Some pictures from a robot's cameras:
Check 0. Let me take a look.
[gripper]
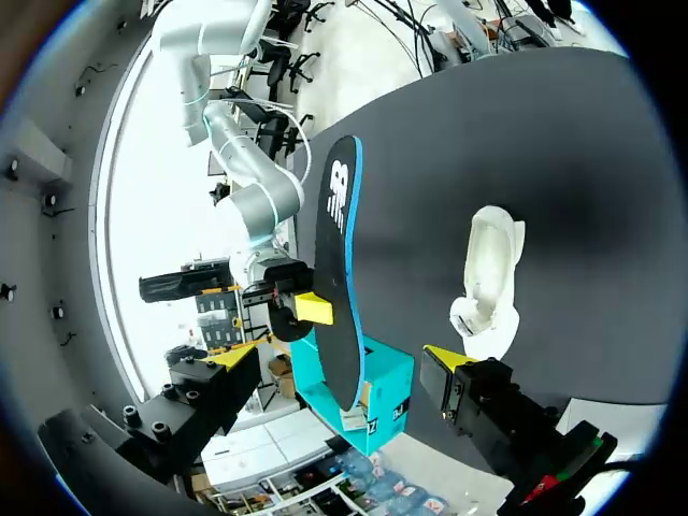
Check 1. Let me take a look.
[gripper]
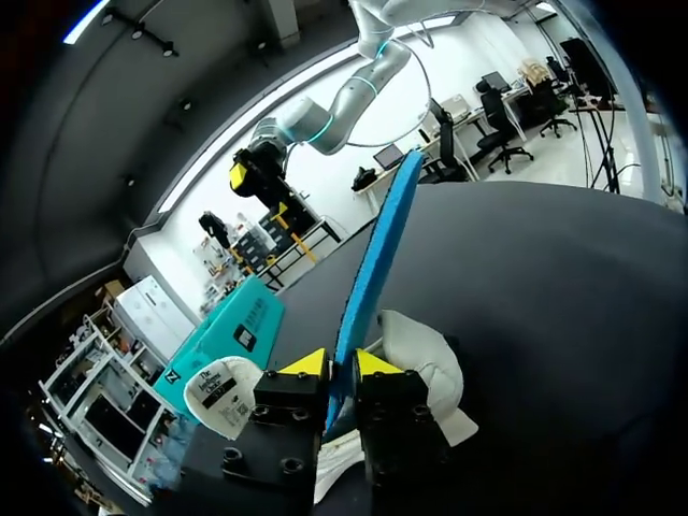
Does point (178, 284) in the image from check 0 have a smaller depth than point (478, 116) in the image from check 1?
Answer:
Yes
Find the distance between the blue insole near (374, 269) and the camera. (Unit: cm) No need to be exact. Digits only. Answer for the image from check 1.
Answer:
10
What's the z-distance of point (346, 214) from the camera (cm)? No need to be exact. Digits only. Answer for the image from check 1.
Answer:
313
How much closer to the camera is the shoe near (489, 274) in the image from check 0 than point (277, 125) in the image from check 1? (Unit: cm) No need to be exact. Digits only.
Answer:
13
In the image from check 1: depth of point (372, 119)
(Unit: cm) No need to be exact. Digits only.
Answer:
276
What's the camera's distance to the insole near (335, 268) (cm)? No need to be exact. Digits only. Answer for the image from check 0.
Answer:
18
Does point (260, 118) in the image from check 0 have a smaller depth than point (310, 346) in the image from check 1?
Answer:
No
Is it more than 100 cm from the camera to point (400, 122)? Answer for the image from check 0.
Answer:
No
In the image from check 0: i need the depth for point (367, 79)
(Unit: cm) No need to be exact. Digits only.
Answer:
149
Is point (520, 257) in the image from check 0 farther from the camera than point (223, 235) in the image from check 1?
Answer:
No
